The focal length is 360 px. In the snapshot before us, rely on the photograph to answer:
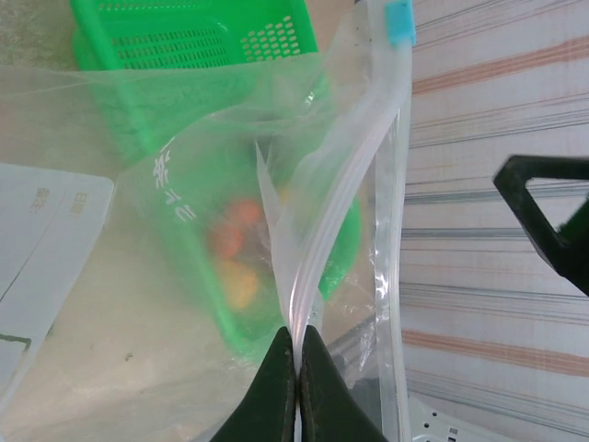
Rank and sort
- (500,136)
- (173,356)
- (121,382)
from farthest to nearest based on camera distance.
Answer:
(500,136) → (173,356) → (121,382)

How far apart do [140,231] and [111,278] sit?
0.049m

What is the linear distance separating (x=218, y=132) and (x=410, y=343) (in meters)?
0.633

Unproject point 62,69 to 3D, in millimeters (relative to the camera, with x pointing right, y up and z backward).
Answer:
(-189, 123, -293)

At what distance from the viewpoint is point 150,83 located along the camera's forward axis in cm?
34.9

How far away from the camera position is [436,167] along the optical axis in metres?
0.712

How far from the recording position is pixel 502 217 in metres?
0.652

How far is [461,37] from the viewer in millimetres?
665

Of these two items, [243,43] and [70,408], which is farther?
[243,43]

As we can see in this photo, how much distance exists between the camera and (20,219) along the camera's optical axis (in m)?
0.268

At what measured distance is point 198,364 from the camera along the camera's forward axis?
15.18 inches

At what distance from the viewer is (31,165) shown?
0.901ft

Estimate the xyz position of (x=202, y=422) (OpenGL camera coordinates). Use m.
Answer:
(-0.093, -0.216, -0.378)

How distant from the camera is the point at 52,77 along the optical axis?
0.288 metres

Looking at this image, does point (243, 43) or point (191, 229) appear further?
point (243, 43)

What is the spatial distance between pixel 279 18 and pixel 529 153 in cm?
50.7

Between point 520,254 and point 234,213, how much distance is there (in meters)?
0.544

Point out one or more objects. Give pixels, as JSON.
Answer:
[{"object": "zipper", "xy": [354, 165]}]
